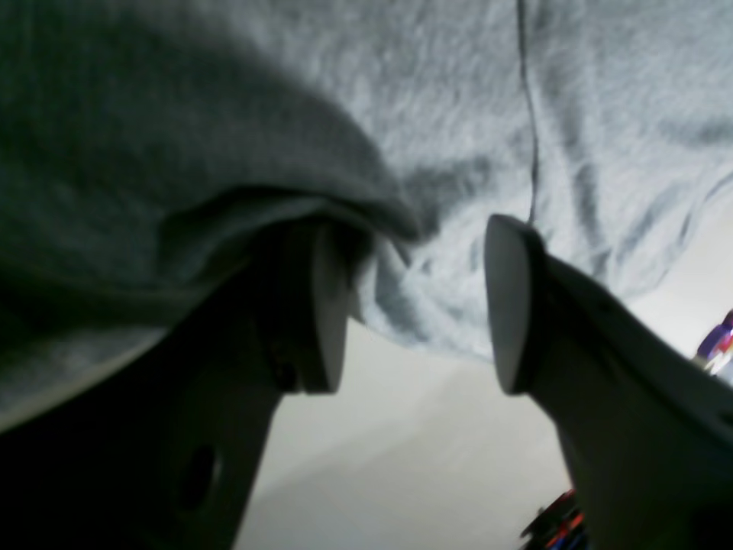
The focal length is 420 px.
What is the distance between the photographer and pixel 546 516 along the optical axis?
20.77 inches

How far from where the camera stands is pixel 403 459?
20.0 centimetres

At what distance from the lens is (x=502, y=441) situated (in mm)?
263

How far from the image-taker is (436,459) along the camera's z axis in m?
0.221

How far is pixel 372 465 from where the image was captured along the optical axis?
0.187 metres

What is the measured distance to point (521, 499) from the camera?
40.3 cm
